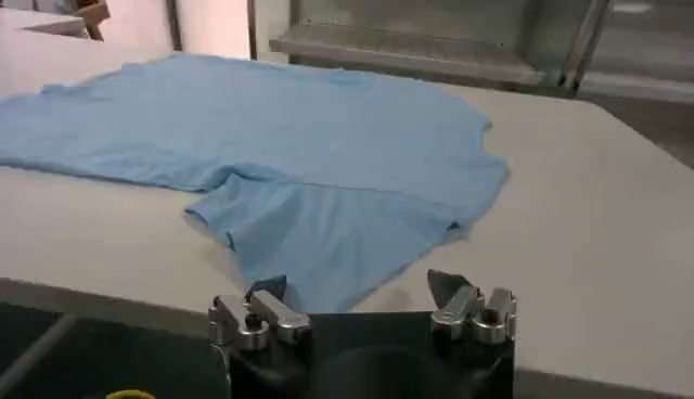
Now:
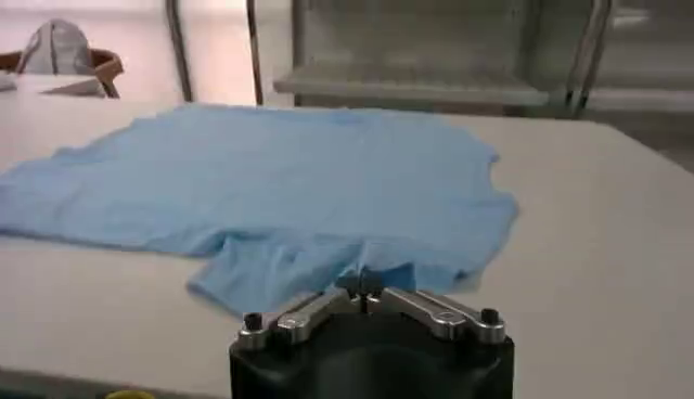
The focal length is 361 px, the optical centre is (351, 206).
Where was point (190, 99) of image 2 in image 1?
[179, 53]
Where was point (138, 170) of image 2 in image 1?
[131, 111]
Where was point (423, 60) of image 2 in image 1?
[422, 30]
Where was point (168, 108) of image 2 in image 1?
[161, 55]
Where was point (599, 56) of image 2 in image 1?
[597, 39]
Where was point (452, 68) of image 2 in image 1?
[451, 41]
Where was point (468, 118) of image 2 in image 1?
[465, 88]
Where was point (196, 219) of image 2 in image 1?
[194, 160]
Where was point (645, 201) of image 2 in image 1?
[628, 174]
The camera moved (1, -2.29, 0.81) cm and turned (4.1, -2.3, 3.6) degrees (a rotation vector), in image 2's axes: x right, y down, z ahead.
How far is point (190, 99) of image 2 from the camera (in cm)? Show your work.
In image 1: (179, 53)
Lens distortion: small
With the camera's turn undone = (179, 53) rotated by (-4.1, 2.3, -3.6) degrees = (193, 95)
Shift in y = 95 - 99 = -4 px, too small to triangulate
Depth by eye ≈ 195.5 cm
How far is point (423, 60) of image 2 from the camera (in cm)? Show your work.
In image 1: (422, 30)
Lens distortion: small
With the camera's turn undone = (422, 30) rotated by (-4.1, 2.3, -3.6) degrees = (424, 55)
Shift in y = 55 - 60 = -5 px, too small to triangulate
Depth by eye ≈ 146.8 cm
